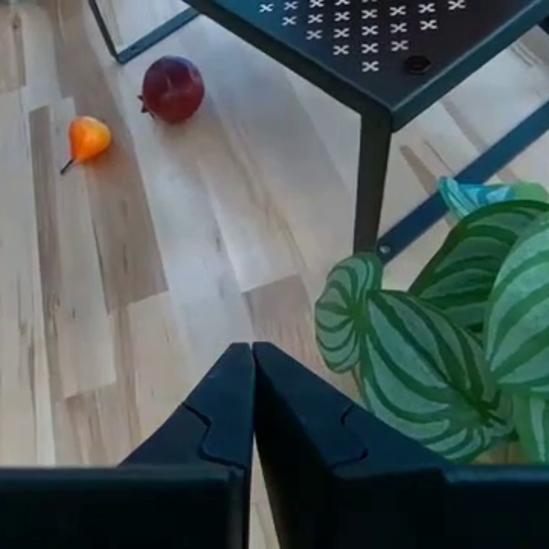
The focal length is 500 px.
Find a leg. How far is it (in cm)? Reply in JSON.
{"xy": [375, 124], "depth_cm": 19.4}
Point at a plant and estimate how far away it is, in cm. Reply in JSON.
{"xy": [528, 345], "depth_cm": 14.8}
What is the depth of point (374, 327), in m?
0.20
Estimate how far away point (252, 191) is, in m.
0.35
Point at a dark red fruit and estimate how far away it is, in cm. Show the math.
Location: (173, 98)
Endpoints: (159, 118), (186, 60)
Size in pixels = sqrt((186 - 159)^2 + (118 - 60)^2) = 64 px
Physical size: about 4.8 cm
Distance = focal length * physical size / size in pixels = 500 * 4.8 / 64 = 37.5 cm
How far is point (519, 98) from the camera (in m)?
0.34
